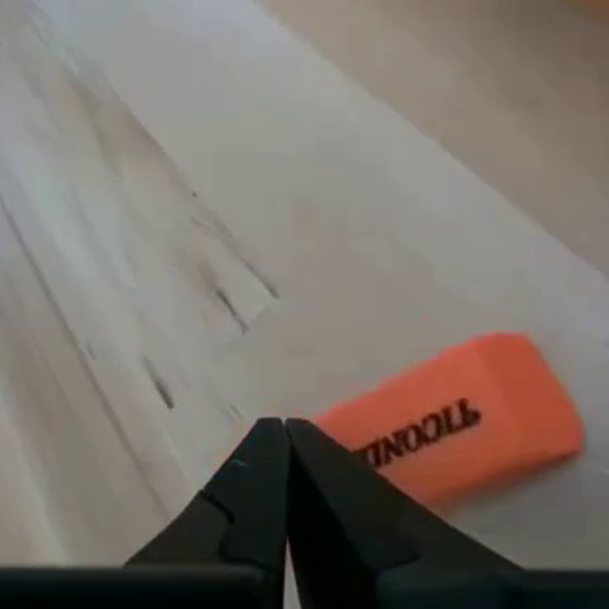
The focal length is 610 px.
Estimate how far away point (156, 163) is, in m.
0.165
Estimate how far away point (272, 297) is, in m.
0.134
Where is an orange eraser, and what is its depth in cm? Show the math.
Position in the image: (450, 445)
Endpoints: (425, 360), (475, 489)
Size in pixels = √((475 - 425)² + (489 - 360)²) = 138 px
True size ≈ 2.2 cm
Distance from the camera = focal length × true size / size in pixels = 610 × 2.2 / 138 = 9.7 cm
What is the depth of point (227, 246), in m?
0.145
